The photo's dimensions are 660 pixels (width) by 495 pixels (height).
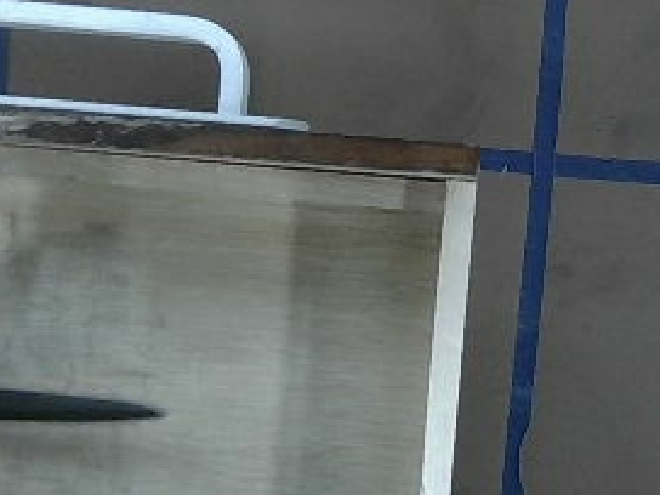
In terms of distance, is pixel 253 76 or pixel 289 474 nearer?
pixel 289 474

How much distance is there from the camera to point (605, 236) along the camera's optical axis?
491 mm

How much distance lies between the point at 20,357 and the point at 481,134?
0.210 metres

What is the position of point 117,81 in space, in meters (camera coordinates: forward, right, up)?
(0.507, -0.093, 0.074)

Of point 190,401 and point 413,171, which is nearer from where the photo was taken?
point 413,171

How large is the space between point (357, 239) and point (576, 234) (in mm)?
139

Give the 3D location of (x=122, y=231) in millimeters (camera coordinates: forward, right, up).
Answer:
(405, -72, 6)

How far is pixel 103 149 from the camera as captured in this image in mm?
347

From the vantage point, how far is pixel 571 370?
0.502 m

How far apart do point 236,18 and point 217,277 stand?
14.5 cm

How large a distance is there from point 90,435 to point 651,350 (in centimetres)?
24.3

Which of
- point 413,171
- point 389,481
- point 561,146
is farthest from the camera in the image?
point 561,146

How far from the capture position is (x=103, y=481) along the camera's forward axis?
41.4cm

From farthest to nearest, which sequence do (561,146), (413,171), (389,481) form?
(561,146)
(389,481)
(413,171)

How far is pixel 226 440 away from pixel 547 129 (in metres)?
0.194

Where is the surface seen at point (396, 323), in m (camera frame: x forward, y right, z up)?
(0.395, 0.023, -0.027)

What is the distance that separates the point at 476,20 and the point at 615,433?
0.195 metres

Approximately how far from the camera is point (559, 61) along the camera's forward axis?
48.1 centimetres

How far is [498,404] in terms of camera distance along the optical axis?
50.8 cm

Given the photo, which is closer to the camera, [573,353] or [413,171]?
[413,171]

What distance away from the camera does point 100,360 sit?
0.410 m

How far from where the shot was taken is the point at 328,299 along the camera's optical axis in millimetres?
398

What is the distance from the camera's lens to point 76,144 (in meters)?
0.338
